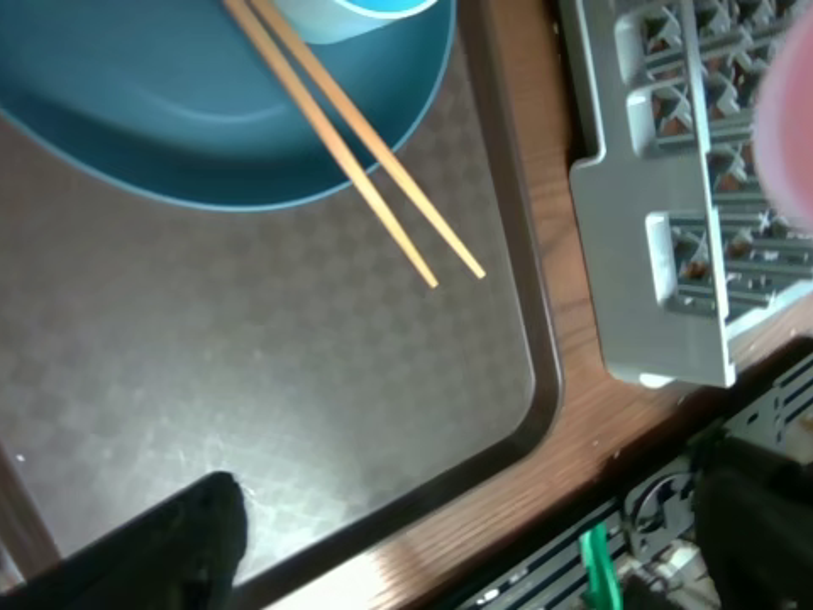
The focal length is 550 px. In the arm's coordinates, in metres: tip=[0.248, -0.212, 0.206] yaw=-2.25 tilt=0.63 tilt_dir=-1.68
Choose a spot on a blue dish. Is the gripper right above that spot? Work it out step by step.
Blue dish: at (131, 78)
Spot straight below the gripper: (241, 323)
Error right in the image ≈ -0.042 m
Error up in the image ≈ 0.111 m
Image right, in the arm's axes = (cos(yaw), sin(yaw)) = (cos(-2.25), sin(-2.25)) = (-0.628, -0.778)
Image up, in the arm's axes = (-sin(yaw), cos(yaw)) = (0.778, -0.628)
Move = error right × image right + error up × image up = -0.042 × (-0.628, -0.778) + 0.111 × (0.778, -0.628) = (0.113, -0.037) m
Goal = tip + move = (0.248, -0.212) + (0.113, -0.037) = (0.361, -0.249) m
Distance to move = √(0.113² + (-0.037)²) = 0.119 m
Lined up (within 0.02 m)? 0.119 ≥ 0.02, so no
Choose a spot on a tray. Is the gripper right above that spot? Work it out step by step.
Tray: at (180, 344)
Spot straight below the gripper: (241, 323)
Error right in the image ≈ -0.028 m
Error up in the image ≈ -0.008 m
Image right, in the arm's axes = (cos(yaw), sin(yaw)) = (cos(-2.25), sin(-2.25)) = (-0.628, -0.778)
Image up, in the arm's axes = (-sin(yaw), cos(yaw)) = (0.778, -0.628)
Move = error right × image right + error up × image up = -0.028 × (-0.628, -0.778) + (-0.008) × (0.778, -0.628) = (0.011, 0.027) m
Goal = tip + move = (0.248, -0.212) + (0.011, 0.027) = (0.259, -0.185) m
Distance to move = √(0.011² + 0.027²) = 0.029 m
Lined up (within 0.02 m)? 0.029 ≥ 0.02, so no
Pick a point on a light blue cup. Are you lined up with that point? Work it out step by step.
Light blue cup: at (334, 27)
Spot straight below the gripper: (241, 323)
Error right in the image ≈ 0.033 m
Error up in the image ≈ 0.132 m
Image right, in the arm's axes = (cos(yaw), sin(yaw)) = (cos(-2.25), sin(-2.25)) = (-0.628, -0.778)
Image up, in the arm's axes = (-sin(yaw), cos(yaw)) = (0.778, -0.628)
Move = error right × image right + error up × image up = 0.033 × (-0.628, -0.778) + 0.132 × (0.778, -0.628) = (0.082, -0.109) m
Goal = tip + move = (0.248, -0.212) + (0.082, -0.109) = (0.330, -0.321) m
Distance to move = √(0.082² + (-0.109)²) = 0.136 m
Lined up (within 0.02 m)? 0.136 ≥ 0.02, so no
